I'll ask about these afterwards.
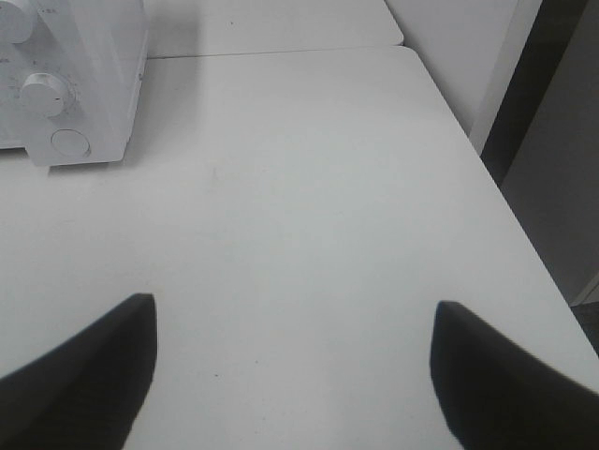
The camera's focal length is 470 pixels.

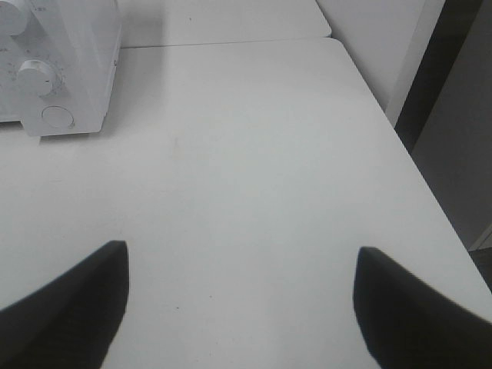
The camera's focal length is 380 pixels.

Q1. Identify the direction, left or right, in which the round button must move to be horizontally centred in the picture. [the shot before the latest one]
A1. right

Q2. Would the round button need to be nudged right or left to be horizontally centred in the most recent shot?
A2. right

